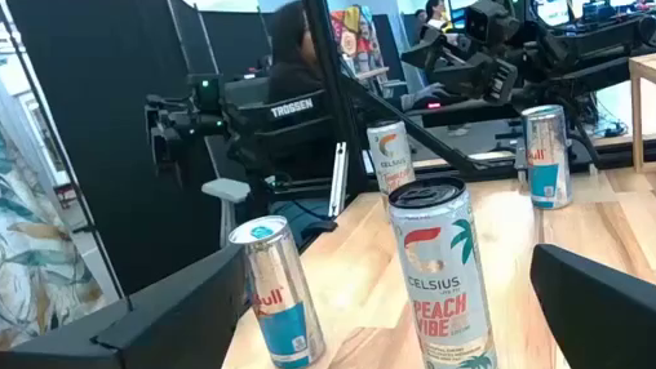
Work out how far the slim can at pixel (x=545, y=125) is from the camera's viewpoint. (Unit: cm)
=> 53.9
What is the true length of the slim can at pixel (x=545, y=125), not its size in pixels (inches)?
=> 5.5
